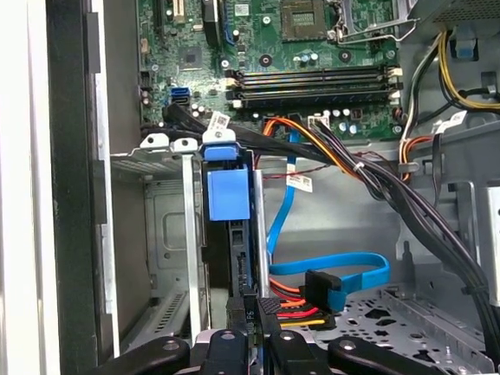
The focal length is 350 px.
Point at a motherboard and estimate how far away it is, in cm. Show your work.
Pixel: (250, 45)
Edge pixels: (140, 55), (397, 55)
Span in the image = 397 - 140 = 257 px
Real span ~ 24.5 cm
Distance = focal length * real span / span in the image = 350 * 24.5 / 257 = 33.4 cm
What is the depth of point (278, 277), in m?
0.336
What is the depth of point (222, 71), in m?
0.327
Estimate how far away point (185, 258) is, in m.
0.331
